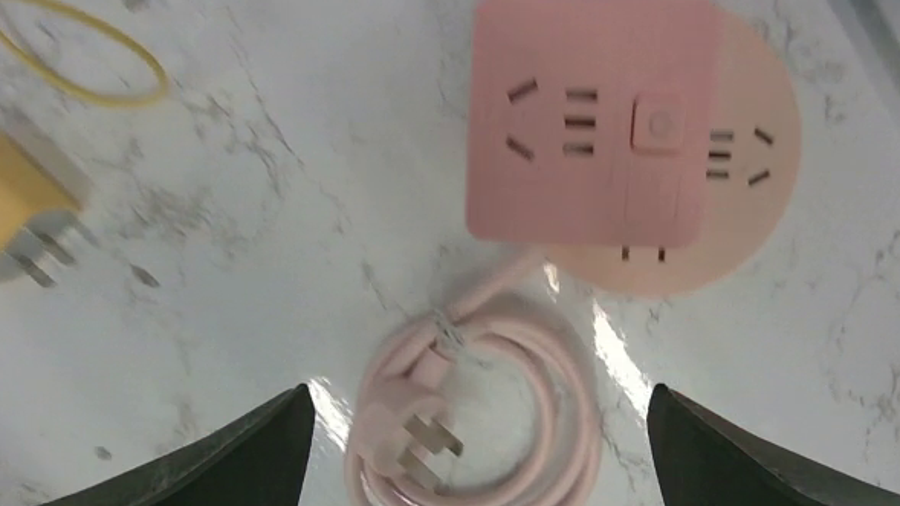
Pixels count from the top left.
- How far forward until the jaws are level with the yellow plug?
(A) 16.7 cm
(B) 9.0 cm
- (B) 9.0 cm
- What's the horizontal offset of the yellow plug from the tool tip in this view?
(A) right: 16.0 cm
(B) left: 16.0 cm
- (B) left: 16.0 cm
